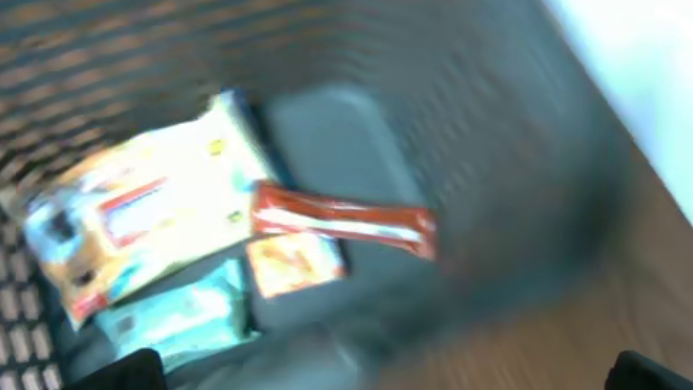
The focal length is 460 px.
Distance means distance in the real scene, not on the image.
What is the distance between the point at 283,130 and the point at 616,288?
400mm

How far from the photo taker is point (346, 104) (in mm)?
497

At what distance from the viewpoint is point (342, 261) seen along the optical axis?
44.1 cm

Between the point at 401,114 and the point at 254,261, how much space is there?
0.206 meters

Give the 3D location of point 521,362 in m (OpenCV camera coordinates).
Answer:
(0.181, 0.173, 0.457)

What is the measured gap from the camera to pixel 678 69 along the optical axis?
1.482 feet

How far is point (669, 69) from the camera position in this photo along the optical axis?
46.0 centimetres

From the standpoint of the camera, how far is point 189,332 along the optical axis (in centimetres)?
40.3

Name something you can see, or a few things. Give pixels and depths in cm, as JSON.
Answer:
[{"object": "teal packet", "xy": [181, 319], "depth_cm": 40.2}, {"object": "yellow-white snack packet", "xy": [138, 221], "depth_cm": 41.0}, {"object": "red bar", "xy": [345, 224], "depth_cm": 43.8}, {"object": "grey block", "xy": [337, 143], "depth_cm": 48.6}]

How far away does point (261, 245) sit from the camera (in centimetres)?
42.3

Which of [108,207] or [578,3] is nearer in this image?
[108,207]

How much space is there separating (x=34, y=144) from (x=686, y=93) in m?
0.614

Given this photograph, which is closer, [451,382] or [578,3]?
[451,382]

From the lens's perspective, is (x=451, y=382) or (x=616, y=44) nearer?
(x=451, y=382)

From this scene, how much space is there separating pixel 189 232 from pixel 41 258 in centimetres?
12.0

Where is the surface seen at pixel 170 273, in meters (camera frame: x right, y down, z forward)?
(-0.155, 0.070, 0.419)

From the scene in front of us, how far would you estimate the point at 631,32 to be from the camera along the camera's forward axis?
489 mm

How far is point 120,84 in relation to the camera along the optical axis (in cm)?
37.9
